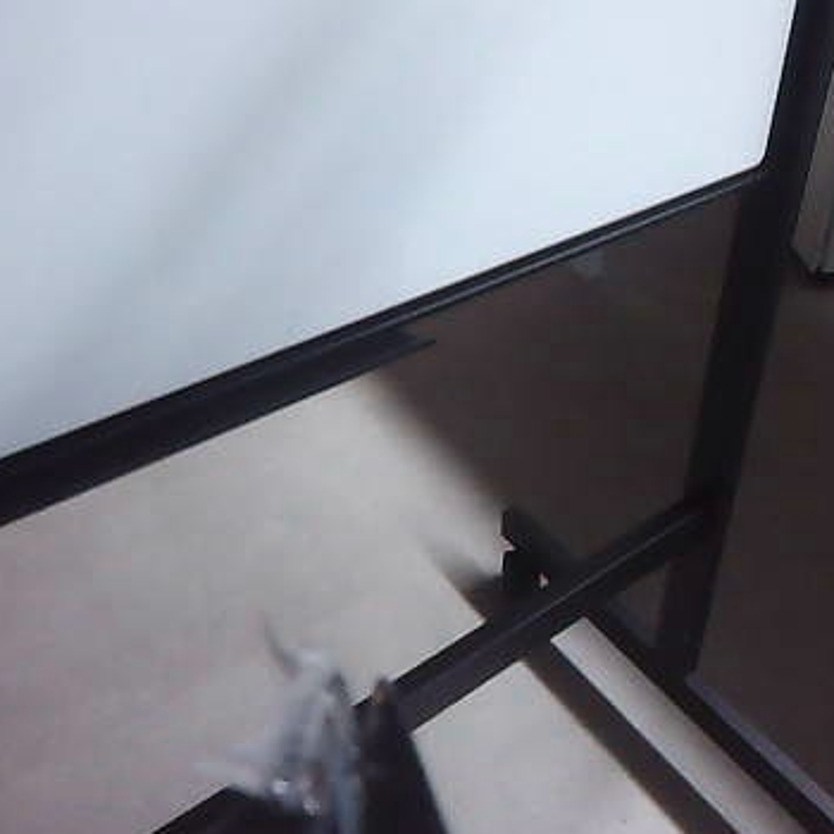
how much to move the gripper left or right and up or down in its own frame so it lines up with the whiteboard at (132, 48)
left 123 millimetres, then down 46 millimetres
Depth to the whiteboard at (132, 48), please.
431 millimetres
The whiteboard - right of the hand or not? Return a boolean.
false
